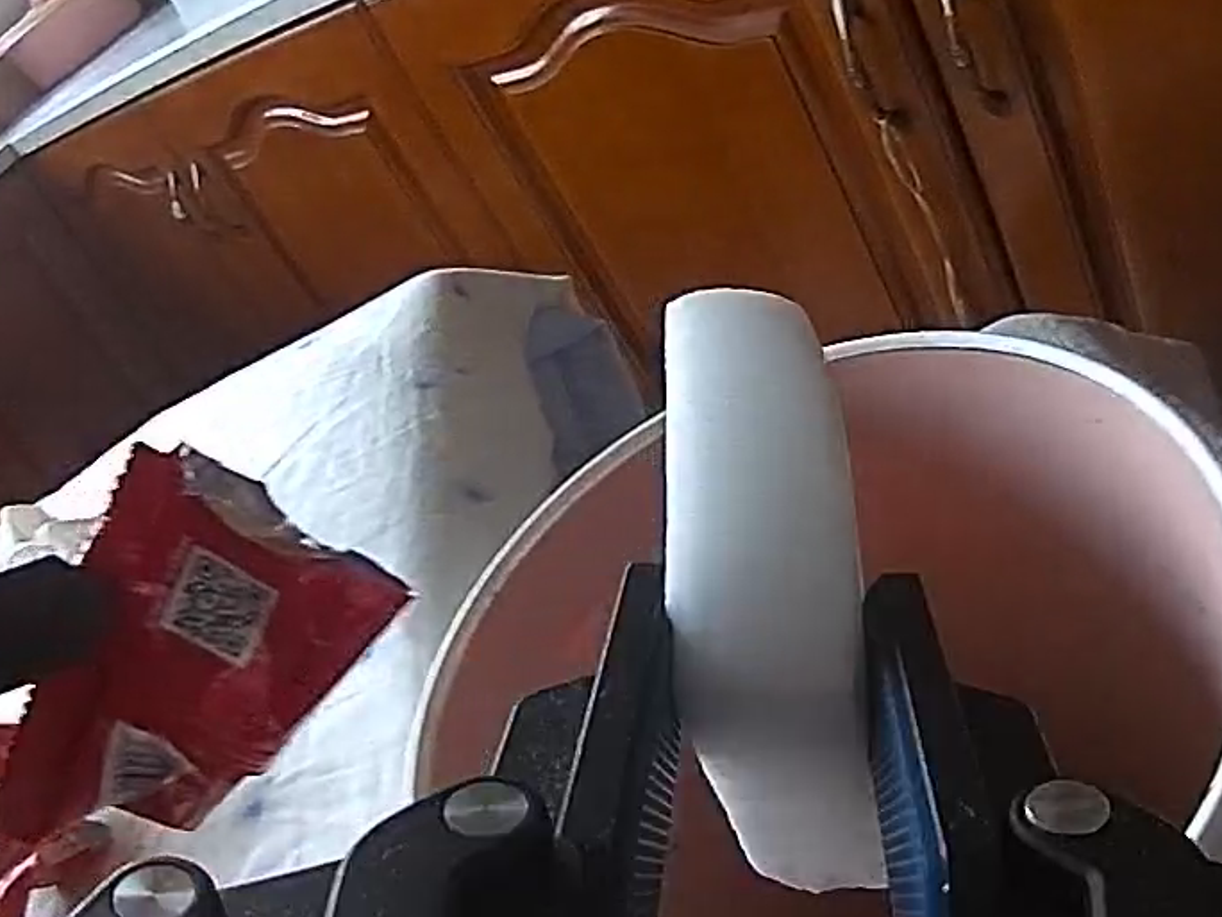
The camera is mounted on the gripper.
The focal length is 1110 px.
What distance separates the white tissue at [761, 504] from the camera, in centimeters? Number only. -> 12.0
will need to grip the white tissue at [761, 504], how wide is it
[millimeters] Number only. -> 21
